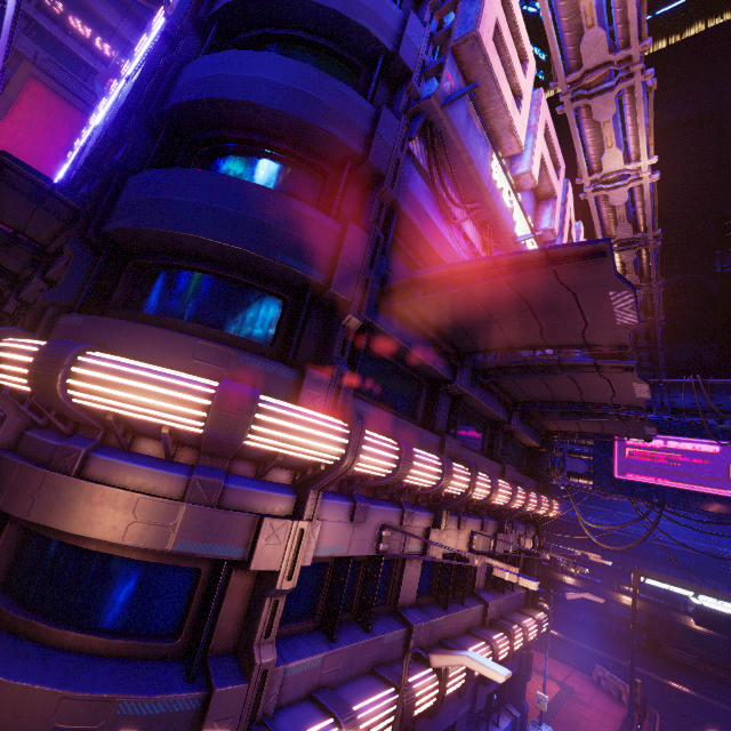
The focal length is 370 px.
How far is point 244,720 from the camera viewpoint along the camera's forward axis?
17.1ft

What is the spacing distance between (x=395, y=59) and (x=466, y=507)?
40.2 feet

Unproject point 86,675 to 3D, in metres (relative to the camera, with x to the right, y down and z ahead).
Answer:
(-3.60, 4.00, 4.71)

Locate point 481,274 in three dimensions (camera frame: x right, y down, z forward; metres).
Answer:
(2.11, -1.66, 6.66)

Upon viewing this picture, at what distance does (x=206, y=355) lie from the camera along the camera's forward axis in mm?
5668

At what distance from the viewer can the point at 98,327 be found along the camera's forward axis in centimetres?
577

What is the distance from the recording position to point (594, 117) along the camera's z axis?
47.0 ft

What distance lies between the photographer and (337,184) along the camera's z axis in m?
7.57

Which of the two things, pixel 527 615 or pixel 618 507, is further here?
pixel 618 507

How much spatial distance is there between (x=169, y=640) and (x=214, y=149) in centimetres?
894

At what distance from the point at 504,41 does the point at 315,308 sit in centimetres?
843

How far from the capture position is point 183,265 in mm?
6609

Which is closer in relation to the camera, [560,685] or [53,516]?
[53,516]

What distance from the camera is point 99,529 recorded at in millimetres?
4918

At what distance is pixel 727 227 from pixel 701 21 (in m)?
37.8

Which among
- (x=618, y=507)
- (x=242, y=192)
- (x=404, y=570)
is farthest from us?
(x=618, y=507)

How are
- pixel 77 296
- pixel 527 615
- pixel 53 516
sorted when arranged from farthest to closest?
pixel 527 615 → pixel 77 296 → pixel 53 516

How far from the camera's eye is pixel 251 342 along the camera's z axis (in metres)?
6.47

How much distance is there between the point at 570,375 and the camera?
34.8ft

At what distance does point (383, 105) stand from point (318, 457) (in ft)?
24.2

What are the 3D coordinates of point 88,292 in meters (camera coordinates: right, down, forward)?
(-5.02, -1.32, 6.63)

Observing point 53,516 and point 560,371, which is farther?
point 560,371

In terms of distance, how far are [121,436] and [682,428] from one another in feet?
79.6
